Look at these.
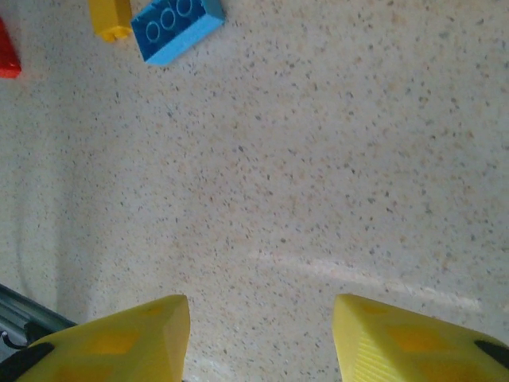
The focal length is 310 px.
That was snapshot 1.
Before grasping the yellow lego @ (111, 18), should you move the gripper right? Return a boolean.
false
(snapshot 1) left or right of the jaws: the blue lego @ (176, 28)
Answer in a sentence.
To center on the blue lego @ (176, 28), the arm must translate left.
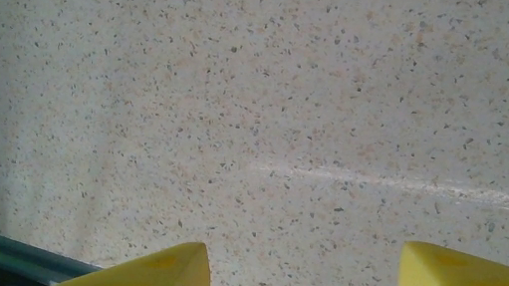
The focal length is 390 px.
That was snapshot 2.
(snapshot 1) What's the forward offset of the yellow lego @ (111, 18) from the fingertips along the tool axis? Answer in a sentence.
The axial distance from the jaws to the yellow lego @ (111, 18) is 208 mm.
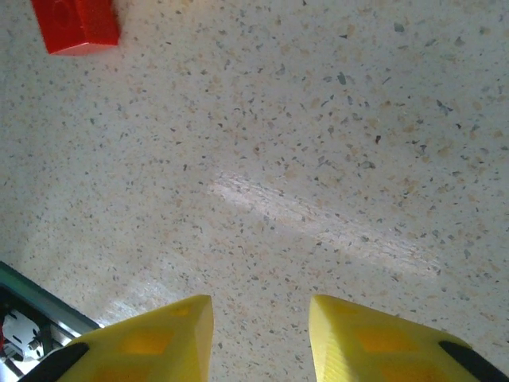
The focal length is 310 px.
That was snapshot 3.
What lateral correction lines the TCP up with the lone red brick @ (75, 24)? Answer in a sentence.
Seen from the wrist camera, the lone red brick @ (75, 24) is offset from the fingertips by 88 mm left.
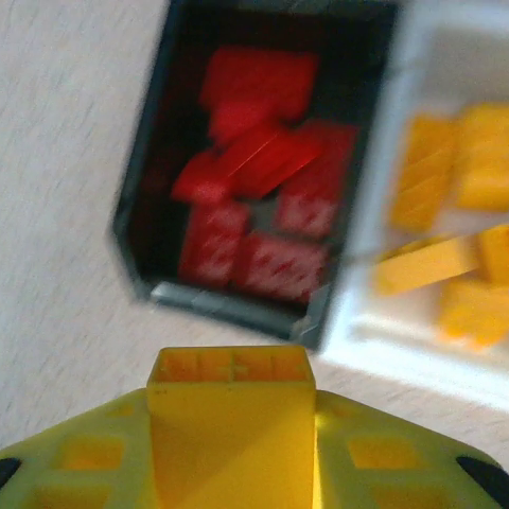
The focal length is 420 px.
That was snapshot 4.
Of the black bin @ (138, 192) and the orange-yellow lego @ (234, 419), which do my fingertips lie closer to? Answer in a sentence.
When the black bin @ (138, 192) and the orange-yellow lego @ (234, 419) are compared by distance to the fingertips, the closer is the orange-yellow lego.
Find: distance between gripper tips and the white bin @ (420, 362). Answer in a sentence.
The gap from the gripper tips to the white bin @ (420, 362) is around 152 mm.
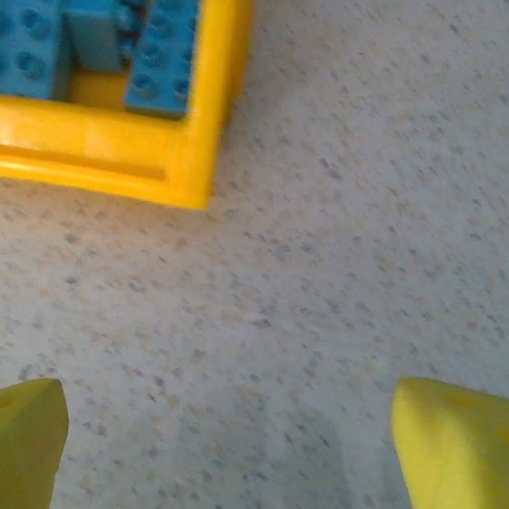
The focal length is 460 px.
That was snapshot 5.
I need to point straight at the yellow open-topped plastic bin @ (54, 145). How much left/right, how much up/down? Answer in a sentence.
Getting the TCP in line with the yellow open-topped plastic bin @ (54, 145) takes 58 mm left and 30 mm up.
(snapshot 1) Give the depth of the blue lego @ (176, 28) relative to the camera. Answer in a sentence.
In camera coordinates, the blue lego @ (176, 28) has a depth of 207 mm.
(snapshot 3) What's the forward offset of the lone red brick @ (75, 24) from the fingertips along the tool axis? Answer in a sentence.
The approach depth from the fingertips to the lone red brick @ (75, 24) is about 99 mm.
